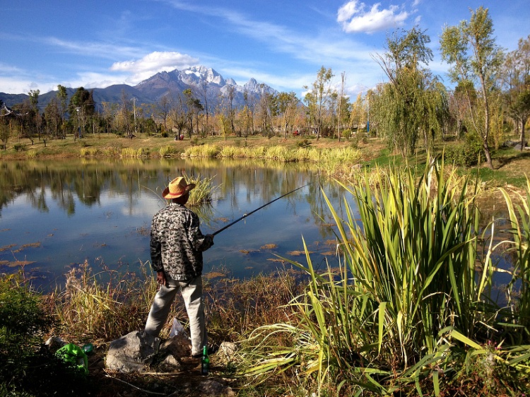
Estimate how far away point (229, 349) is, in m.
3.082
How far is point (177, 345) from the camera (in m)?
3.242
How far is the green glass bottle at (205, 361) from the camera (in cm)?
280.1
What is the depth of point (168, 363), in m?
2.893
